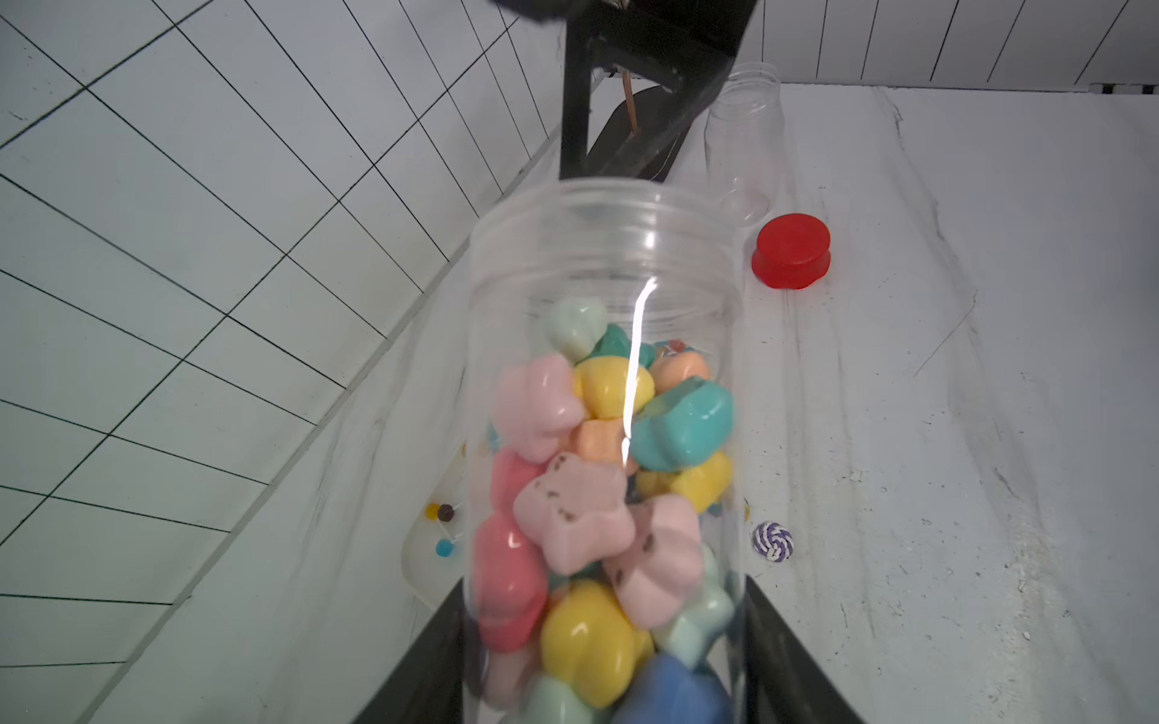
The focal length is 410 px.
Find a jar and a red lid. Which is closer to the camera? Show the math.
Jar: at (605, 581), depth ≈ 6.3 cm
Red lid: at (791, 257), depth ≈ 37.6 cm
Comparison: 6.3 < 37.6
Closer to the camera: jar
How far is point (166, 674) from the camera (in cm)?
36.8
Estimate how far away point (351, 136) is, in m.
0.440
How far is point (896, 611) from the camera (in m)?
0.260
